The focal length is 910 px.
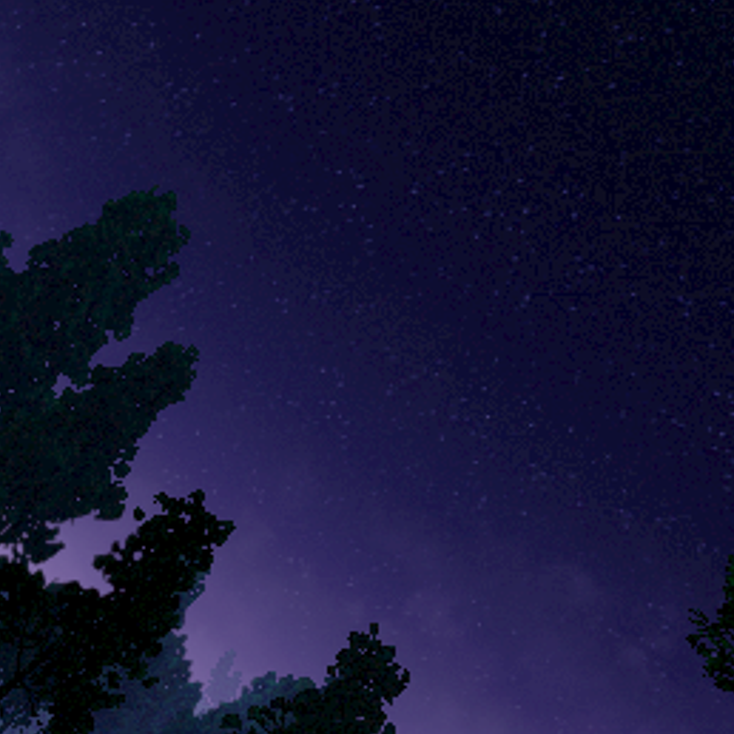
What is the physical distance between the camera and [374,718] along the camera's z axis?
73542 mm

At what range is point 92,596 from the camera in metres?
46.3

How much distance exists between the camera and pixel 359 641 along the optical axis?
78.1m

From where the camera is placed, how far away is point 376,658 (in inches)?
3050
